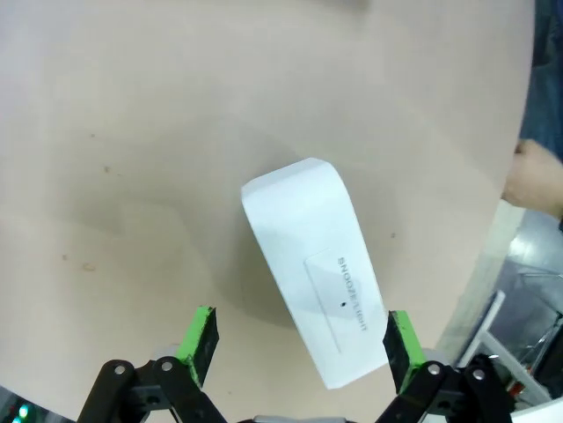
Query: Next: the point at (115, 340) or the point at (484, 300), which is closer to the camera?
Result: The point at (115, 340)
Query: Compute the depth of the point at (339, 378) in camera coordinates. Use millimeters.
Result: About 177 mm
Query: What's the straight distance from the point at (432, 67) over to the point at (484, 300) in millimeters?
Result: About 1527 mm
Query: Is the point at (94, 204) more distant from the camera than 270 mm?
Result: Nope
Query: How far would I have to move to get from the point at (94, 204) to the point at (115, 340) in a straight line in millimeters?
Result: About 118 mm
Query: distance camera the point at (116, 164)
Use millimeters.
Result: About 194 mm
Query: Depth of the point at (432, 67) from the viewer in millimeters?
Result: About 197 mm
Query: Tell me how far into the scene the point at (452, 84) sits, measured from the camera. Use millimeters.
Result: About 202 mm
